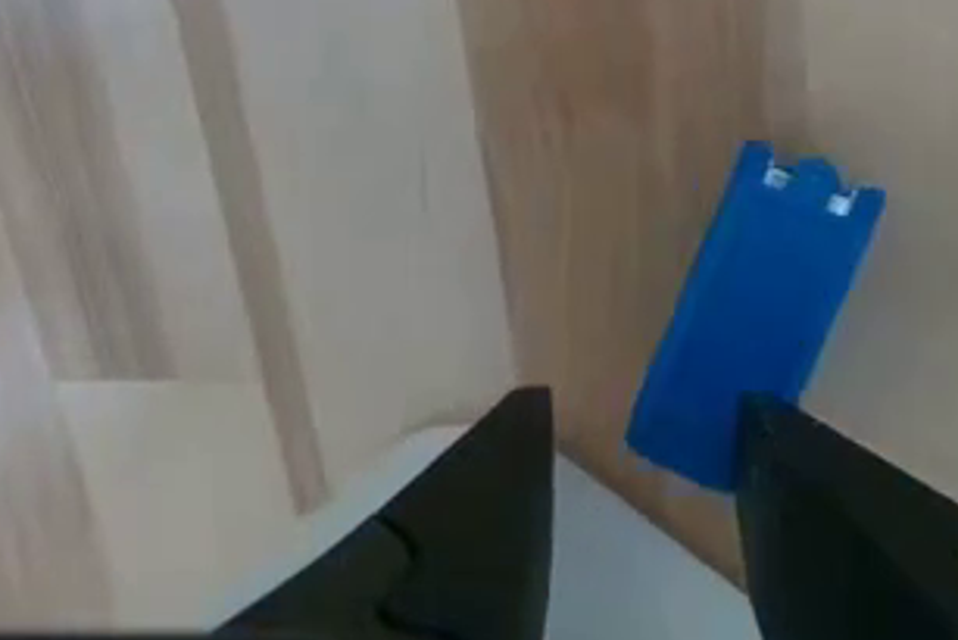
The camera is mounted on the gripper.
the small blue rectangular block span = 4 cm
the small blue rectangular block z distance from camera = 11 cm
